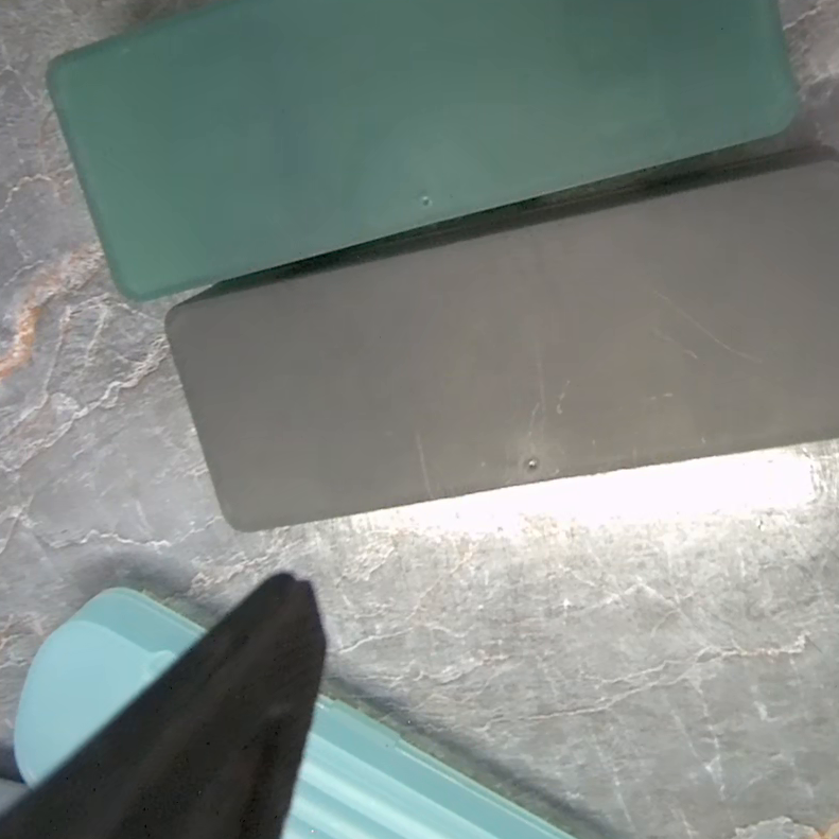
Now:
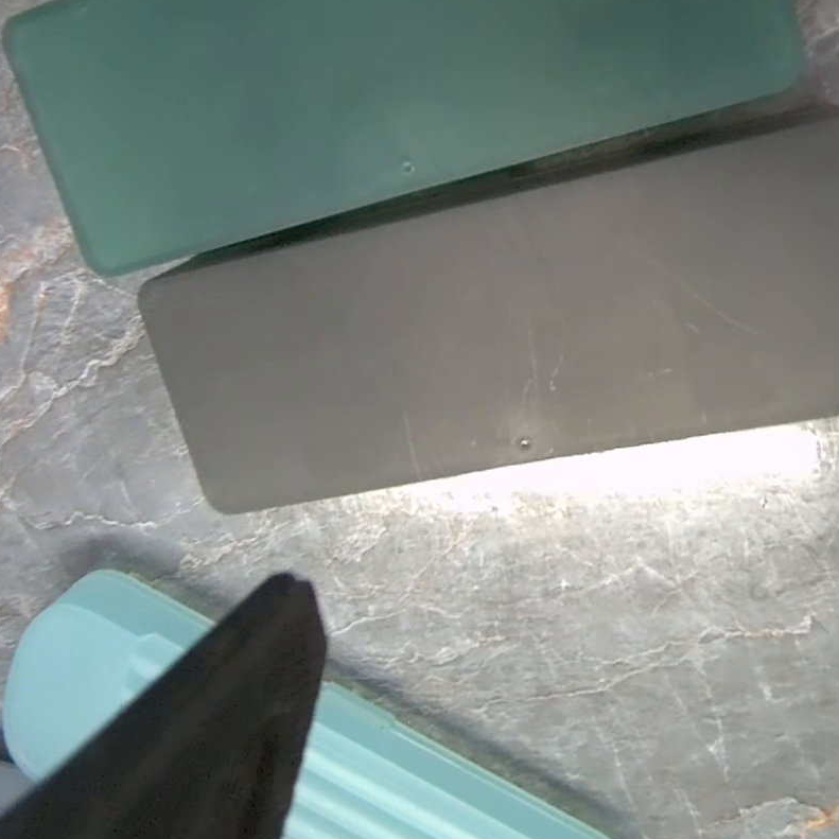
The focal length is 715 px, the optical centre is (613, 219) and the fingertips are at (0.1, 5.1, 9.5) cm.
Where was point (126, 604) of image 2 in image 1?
[139, 621]
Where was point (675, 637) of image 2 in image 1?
[674, 656]
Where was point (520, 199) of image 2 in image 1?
[530, 232]
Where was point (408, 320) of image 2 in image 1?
[423, 346]
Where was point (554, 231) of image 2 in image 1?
[562, 262]
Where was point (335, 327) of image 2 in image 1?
[353, 351]
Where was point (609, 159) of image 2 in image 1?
[615, 195]
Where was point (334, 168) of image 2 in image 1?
[355, 199]
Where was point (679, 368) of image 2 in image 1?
[679, 392]
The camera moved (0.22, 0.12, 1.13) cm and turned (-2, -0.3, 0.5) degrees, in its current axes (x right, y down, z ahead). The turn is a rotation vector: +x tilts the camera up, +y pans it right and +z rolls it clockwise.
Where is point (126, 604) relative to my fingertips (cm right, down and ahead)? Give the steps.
Match in image 1: (139, 621)
Lens distortion: small
With the camera's turn undone = (139, 621) rotated by (2, 0.3, -0.5) degrees = (156, 591)
Parallax in x = 156 - 126 = 30 px
Pixels from centre = 156 - 613 = -457 px
Depth = (focal length * move right - pixels from centre * move ahead) / parallax = (715 * 0.22 - (-457) * 1.13) / 30 = (157.3 - (-516.41)) / 30 = 673.71 / 30 = 22.5 cm
Right of the camera: about -15.4 cm
Down from the camera: about 11.4 cm
From the fingertips = (right, down, depth) - fingertips = (-15.4, 11.4, 22.5) - (0.1, 5.1, 9.5) = (-15.5, 6.3, 13.0) cm
Is that point where the fingertips would close? no
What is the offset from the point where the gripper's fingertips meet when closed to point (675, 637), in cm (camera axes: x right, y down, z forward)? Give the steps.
Match in image 1: (674, 656)
Lens distortion: small, but non-square pixels can throw off triangulation
Depth: about 21.9 cm
Right of the camera: about 1.9 cm
Down from the camera: about 12.0 cm
From the fingertips = (right, down, depth) - fingertips = (1.9, 12.0, 21.9) - (0.1, 5.1, 9.5) = (1.8, 6.9, 12.4) cm
Is that point where the fingertips would close? no
